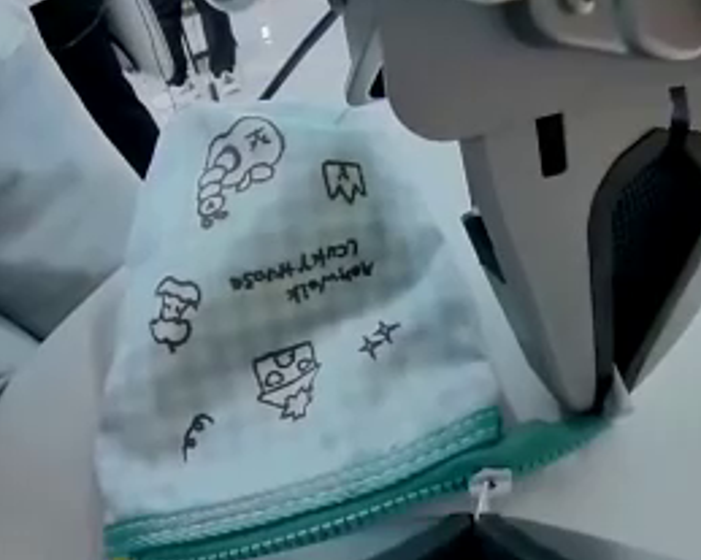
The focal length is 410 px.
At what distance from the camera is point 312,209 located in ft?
0.495

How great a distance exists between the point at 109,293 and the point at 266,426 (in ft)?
0.452

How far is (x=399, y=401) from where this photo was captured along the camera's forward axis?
12.6cm

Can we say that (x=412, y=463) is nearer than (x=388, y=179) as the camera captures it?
Yes

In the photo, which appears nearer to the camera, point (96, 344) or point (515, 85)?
point (515, 85)

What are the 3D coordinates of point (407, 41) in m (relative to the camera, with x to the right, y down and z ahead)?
(0.009, -0.048, 0.077)

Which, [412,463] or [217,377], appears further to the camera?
[217,377]

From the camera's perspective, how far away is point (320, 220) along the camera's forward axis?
5.95 inches

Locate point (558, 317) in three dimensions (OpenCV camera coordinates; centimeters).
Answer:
(5.7, 1.0, 10.3)

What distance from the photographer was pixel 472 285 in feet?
0.549

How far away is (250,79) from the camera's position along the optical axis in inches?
85.83

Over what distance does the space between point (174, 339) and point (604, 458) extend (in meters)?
0.152

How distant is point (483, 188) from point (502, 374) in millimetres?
78

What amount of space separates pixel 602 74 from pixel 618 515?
131mm

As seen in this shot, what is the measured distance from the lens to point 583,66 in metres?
0.076

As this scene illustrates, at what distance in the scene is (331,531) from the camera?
10.7cm

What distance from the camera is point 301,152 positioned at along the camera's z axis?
155mm

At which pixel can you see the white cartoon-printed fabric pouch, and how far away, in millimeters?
[296, 336], 148 millimeters
